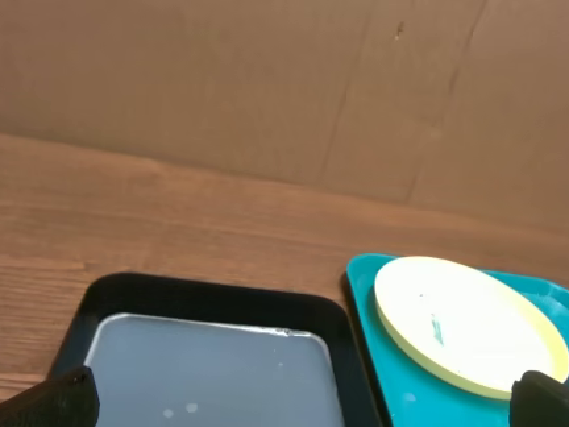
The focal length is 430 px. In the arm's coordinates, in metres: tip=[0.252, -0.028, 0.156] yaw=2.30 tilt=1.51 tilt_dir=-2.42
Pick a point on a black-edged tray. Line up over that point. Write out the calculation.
Black-edged tray: at (212, 382)
Spot straight below the gripper: below the image
Offset right in the image ≈ -0.020 m
Offset up in the image ≈ 0.133 m
Image right, in the arm's axes = (cos(yaw), sin(yaw)) = (cos(2.30), sin(2.30)) = (-0.666, 0.746)
Image up, in the arm's axes = (-sin(yaw), cos(yaw)) = (-0.746, -0.666)
Move = offset right · image right + offset up · image up = -0.020 · (-0.666, 0.746) + 0.133 · (-0.746, -0.666) = (-0.086, -0.103) m
New position = tip + move = (0.252, -0.028) + (-0.086, -0.103) = (0.166, -0.131) m
Length of the move = √((-0.086)² + (-0.103)²) = 0.134 m
Lined up already (within 0.02 m)? 0.134 ≥ 0.02, so no
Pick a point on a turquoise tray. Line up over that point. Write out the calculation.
Turquoise tray: at (365, 323)
Spot straight below the gripper: below the image
Offset right in the image ≈ 0.094 m
Offset up in the image ≈ 0.218 m
Image right, in the arm's axes = (cos(yaw), sin(yaw)) = (cos(2.30), sin(2.30)) = (-0.666, 0.746)
Image up, in the arm's axes = (-sin(yaw), cos(yaw)) = (-0.746, -0.666)
Move = offset right · image right + offset up · image up = 0.094 · (-0.666, 0.746) + 0.218 · (-0.746, -0.666) = (-0.225, -0.075) m
New position = tip + move = (0.252, -0.028) + (-0.225, -0.075) = (0.027, -0.103) m
Length of the move = √((-0.225)² + (-0.075)²) = 0.237 m
Lined up already (within 0.02 m)? 0.237 ≥ 0.02, so no
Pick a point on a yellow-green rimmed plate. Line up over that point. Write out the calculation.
Yellow-green rimmed plate: at (469, 323)
Spot straight below the gripper: below the image
Offset right in the image ≈ 0.210 m
Offset up in the image ≈ 0.260 m
Image right, in the arm's axes = (cos(yaw), sin(yaw)) = (cos(2.30), sin(2.30)) = (-0.666, 0.746)
Image up, in the arm's axes = (-sin(yaw), cos(yaw)) = (-0.746, -0.666)
Move = offset right · image right + offset up · image up = 0.210 · (-0.666, 0.746) + 0.260 · (-0.746, -0.666) = (-0.334, -0.017) m
New position = tip + move = (0.252, -0.028) + (-0.334, -0.017) = (-0.082, -0.045) m
Length of the move = √((-0.334)² + (-0.017)²) = 0.334 m
Lined up already (within 0.02 m)? 0.334 ≥ 0.02, so no
